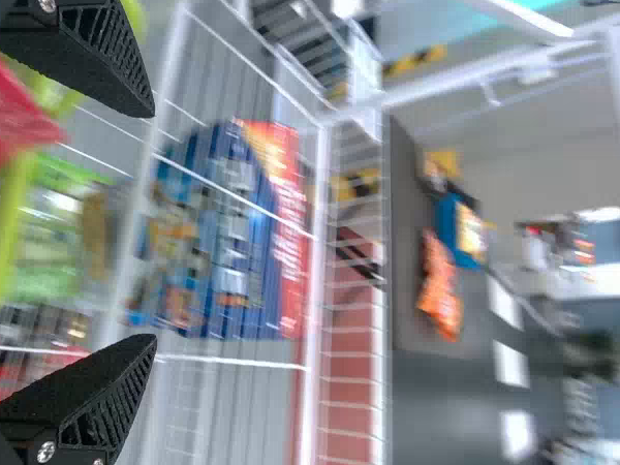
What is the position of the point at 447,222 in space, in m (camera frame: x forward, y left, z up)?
(1.548, -0.529, 0.038)

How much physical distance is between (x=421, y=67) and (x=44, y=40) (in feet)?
6.96

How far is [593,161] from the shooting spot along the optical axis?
1.62 m

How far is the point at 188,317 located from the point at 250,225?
127 millimetres

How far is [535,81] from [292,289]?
1496 millimetres

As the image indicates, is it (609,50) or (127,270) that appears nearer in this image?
(127,270)

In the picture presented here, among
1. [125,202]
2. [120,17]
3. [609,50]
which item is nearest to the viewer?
[120,17]

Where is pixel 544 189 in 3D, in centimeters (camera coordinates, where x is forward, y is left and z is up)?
(185.2, -108.8, 20.0)

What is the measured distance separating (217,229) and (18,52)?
1.219 feet

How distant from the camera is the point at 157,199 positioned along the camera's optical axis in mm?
507

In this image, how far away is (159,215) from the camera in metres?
0.50

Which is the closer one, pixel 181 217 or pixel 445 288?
pixel 181 217

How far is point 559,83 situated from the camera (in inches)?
57.28

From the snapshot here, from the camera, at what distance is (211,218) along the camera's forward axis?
1.590 feet

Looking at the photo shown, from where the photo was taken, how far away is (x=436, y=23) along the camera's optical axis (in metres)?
1.99

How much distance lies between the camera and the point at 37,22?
100mm

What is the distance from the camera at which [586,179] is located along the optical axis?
1.74 metres

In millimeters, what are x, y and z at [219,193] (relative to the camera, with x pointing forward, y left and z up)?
(492, 108, 47)

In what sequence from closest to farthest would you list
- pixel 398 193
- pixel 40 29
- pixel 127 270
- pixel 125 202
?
pixel 40 29, pixel 127 270, pixel 125 202, pixel 398 193

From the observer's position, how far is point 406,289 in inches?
49.18

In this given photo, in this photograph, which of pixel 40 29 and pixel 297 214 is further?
pixel 297 214

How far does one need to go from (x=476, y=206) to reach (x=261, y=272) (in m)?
1.45

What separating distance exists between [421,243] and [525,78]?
0.80m
